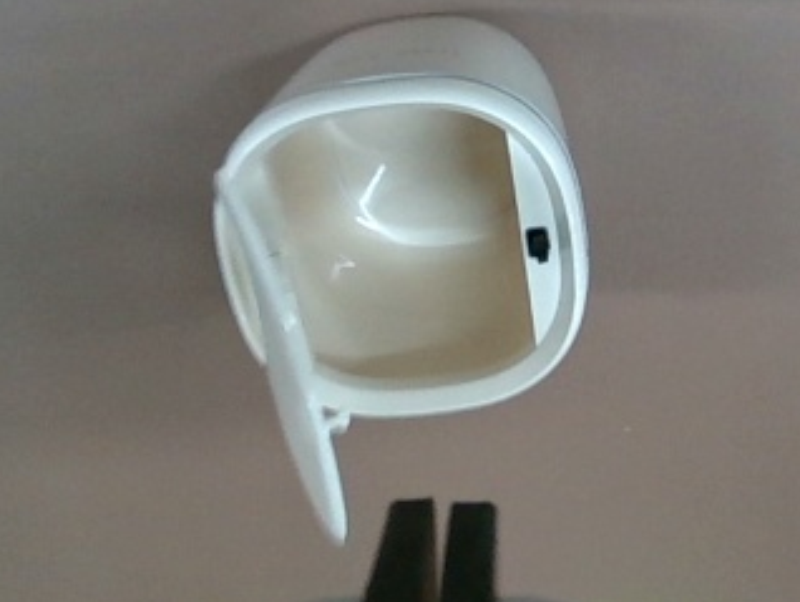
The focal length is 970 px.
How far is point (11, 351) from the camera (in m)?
0.540
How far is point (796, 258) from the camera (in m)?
0.517
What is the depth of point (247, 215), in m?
0.353
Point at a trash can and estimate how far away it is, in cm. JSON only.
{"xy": [403, 245], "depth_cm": 50.3}
